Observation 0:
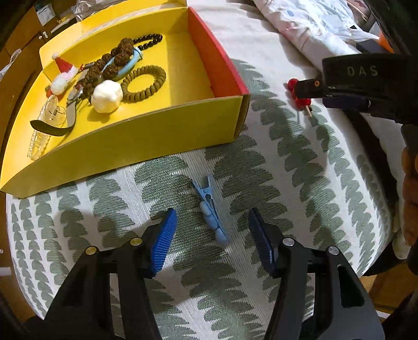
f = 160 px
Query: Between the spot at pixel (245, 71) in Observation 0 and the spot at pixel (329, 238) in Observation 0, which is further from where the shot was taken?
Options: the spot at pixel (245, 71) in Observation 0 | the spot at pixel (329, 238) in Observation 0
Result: the spot at pixel (245, 71) in Observation 0
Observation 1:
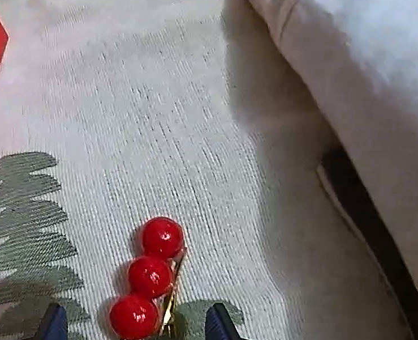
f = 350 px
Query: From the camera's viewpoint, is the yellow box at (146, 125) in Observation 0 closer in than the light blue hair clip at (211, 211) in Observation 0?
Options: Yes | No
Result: Yes
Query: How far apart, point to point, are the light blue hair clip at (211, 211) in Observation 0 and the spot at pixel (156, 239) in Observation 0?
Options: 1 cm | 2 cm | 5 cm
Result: 5 cm
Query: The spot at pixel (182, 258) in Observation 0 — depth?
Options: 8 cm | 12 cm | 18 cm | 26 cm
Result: 12 cm
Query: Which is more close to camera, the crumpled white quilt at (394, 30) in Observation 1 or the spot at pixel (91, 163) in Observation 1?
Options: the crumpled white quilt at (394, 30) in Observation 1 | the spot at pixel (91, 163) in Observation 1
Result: the crumpled white quilt at (394, 30) in Observation 1
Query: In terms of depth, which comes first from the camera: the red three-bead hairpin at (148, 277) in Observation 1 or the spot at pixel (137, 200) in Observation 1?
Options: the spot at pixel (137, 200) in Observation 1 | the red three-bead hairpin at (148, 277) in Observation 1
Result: the red three-bead hairpin at (148, 277) in Observation 1
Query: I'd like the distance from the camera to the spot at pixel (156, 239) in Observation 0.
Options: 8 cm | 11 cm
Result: 8 cm
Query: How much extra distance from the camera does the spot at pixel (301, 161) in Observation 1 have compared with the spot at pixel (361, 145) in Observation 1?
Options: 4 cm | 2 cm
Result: 4 cm
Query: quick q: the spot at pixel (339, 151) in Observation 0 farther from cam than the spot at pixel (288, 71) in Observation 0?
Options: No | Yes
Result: No
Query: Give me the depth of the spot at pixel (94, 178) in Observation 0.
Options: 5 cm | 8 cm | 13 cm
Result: 13 cm
